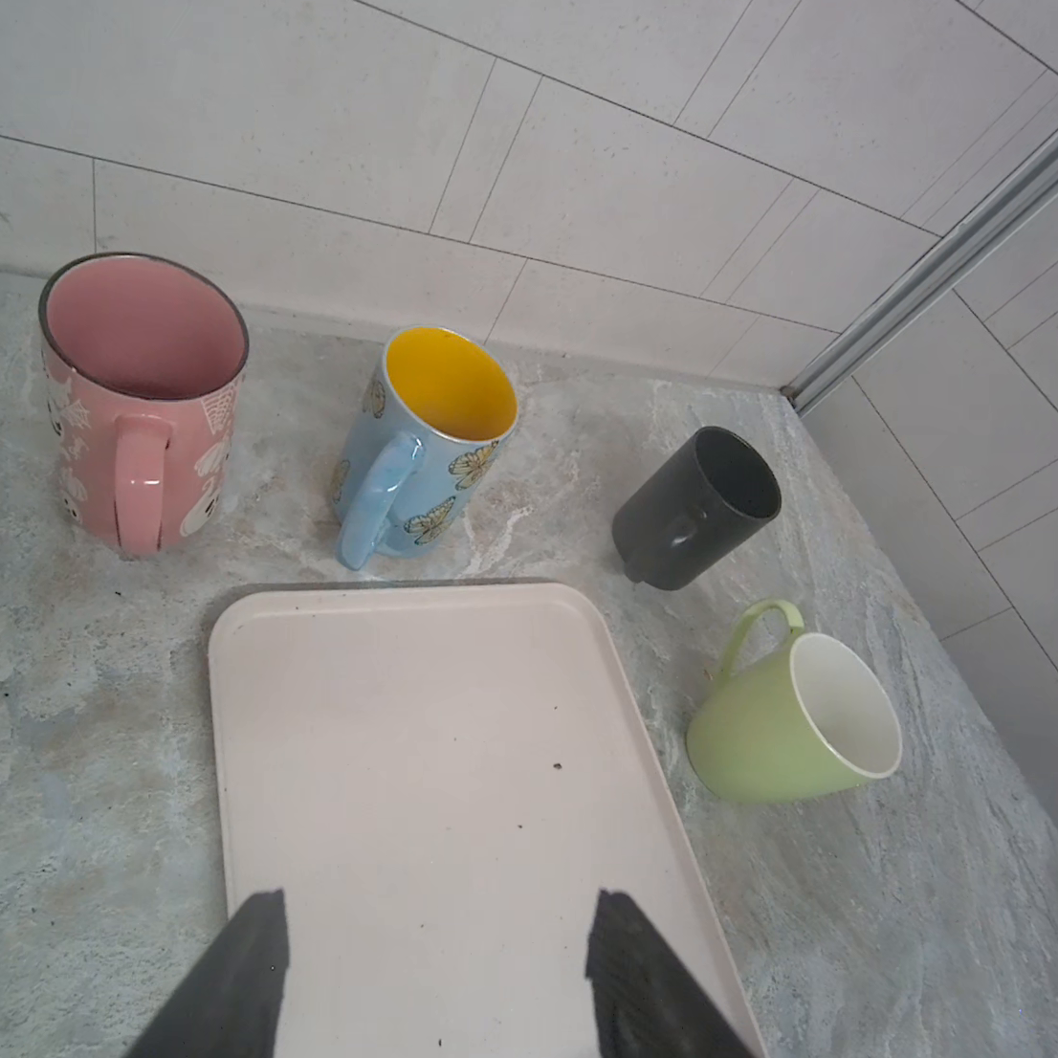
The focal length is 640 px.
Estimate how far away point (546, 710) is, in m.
0.413
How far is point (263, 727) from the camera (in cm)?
33.6
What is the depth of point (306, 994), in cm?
28.7
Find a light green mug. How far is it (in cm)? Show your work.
Location: (797, 732)
Opposite edges: (769, 801), (840, 643)
Apparent span = √((840 - 769)² + (801 - 643)²) = 173 px
Actual span ≈ 10.2 cm
Depth = focal length · actual span / apparent span = 640 · 10.2 / 173 = 37.7 cm
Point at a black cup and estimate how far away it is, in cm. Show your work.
Location: (708, 501)
Opposite edges: (624, 563), (759, 455)
Apparent span = √((759 - 624)² + (563 - 455)²) = 173 px
Actual span ≈ 12.8 cm
Depth = focal length · actual span / apparent span = 640 · 12.8 / 173 = 47.4 cm
